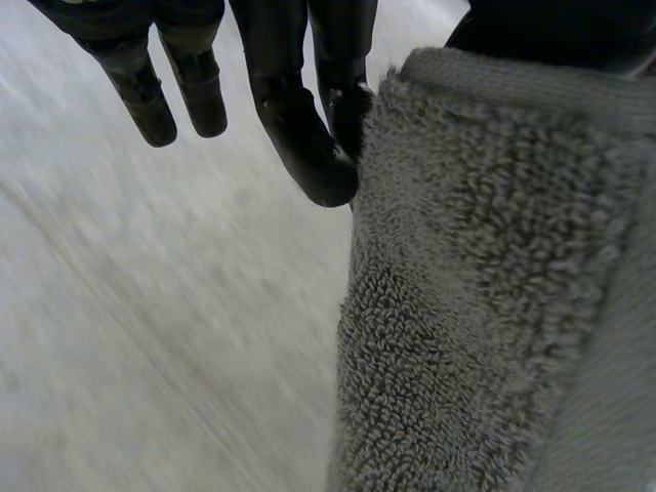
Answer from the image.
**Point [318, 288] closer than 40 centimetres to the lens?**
no

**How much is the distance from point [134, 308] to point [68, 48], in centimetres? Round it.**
about 55 centimetres

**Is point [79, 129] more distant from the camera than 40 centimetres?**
yes

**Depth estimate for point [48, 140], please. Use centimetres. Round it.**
about 64 centimetres

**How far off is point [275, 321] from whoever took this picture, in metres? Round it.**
about 0.65 metres

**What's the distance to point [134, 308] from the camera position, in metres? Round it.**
about 0.56 metres

